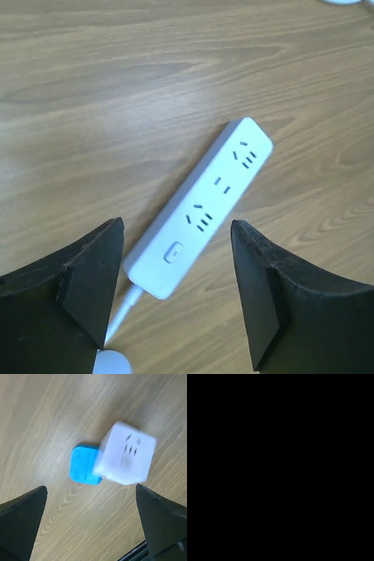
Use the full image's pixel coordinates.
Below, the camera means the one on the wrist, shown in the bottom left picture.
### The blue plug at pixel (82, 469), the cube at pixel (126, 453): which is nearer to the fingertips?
the cube

